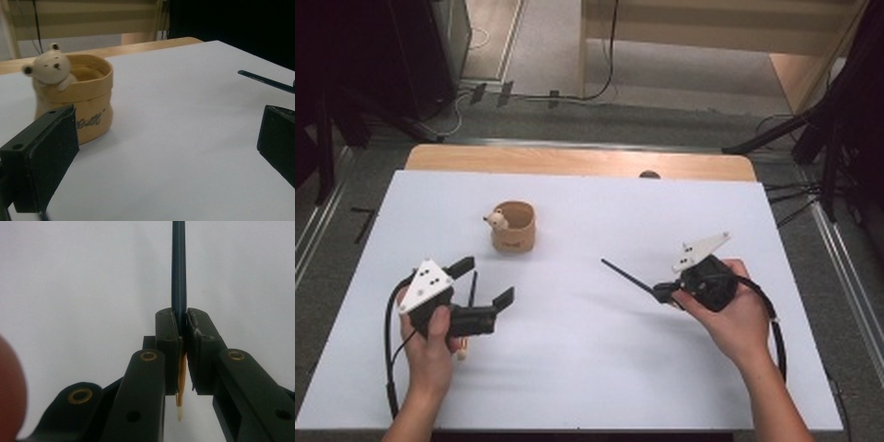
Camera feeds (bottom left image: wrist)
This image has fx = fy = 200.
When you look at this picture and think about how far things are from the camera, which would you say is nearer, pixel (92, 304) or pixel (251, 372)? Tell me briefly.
That's pixel (251, 372).
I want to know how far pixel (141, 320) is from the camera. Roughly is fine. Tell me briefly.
Its depth is about 17 cm.
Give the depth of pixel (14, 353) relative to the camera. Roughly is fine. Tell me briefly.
18 cm.
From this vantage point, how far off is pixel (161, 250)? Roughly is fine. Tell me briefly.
Its depth is about 19 cm.
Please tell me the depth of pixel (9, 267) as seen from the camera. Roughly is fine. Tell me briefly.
Close to 21 cm.
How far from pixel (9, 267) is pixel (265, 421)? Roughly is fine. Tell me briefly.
Straight line: 24 cm.
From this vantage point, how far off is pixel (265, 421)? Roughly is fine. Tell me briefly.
About 5 cm from the camera.
